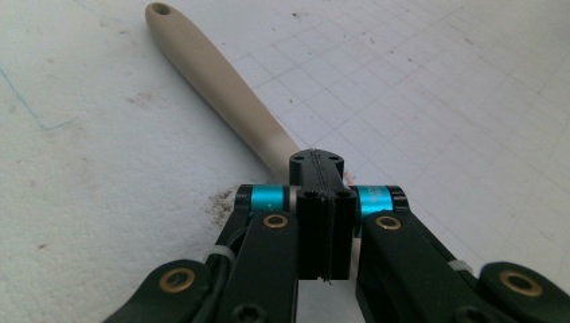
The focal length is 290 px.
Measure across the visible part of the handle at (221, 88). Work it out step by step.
Real size ≈ 2.2 cm
Opposite edges: (207, 101), (239, 74)
Size in the image = √((239 - 207)² + (101 - 74)²) = 42 px
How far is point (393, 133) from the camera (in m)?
0.163
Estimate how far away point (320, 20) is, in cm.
21.5
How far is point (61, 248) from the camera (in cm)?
10.2
